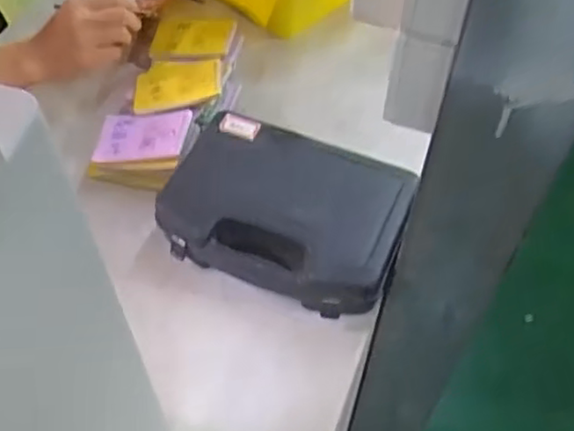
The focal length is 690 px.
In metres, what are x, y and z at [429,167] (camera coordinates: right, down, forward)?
(0.116, -0.039, 0.562)

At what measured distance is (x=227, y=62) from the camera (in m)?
0.878

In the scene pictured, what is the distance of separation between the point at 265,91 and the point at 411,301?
360mm

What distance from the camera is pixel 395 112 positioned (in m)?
0.525

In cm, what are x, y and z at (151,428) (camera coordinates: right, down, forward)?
(-11.2, 17.7, 57.1)

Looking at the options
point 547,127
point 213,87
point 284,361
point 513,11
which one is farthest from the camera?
point 213,87

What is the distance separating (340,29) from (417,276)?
0.451 meters

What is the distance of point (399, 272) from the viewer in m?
0.670

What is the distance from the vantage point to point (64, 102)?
2.930 feet

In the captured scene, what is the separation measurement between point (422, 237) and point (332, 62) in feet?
1.318

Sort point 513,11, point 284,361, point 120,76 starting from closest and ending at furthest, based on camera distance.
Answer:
point 513,11
point 284,361
point 120,76

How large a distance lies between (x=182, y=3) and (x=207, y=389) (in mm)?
573

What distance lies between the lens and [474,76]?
1.550 feet

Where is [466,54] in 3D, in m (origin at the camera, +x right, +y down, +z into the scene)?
(0.120, -0.108, 0.462)

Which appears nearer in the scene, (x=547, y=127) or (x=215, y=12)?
(x=547, y=127)

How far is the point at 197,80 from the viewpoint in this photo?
33.20 inches

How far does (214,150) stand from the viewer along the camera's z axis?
0.761 metres

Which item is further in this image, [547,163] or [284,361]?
[284,361]

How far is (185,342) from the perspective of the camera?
2.193 feet

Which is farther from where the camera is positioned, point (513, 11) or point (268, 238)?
point (268, 238)

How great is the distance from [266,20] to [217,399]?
0.540 meters

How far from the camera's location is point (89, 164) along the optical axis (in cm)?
80.7

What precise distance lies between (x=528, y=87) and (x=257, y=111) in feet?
1.559
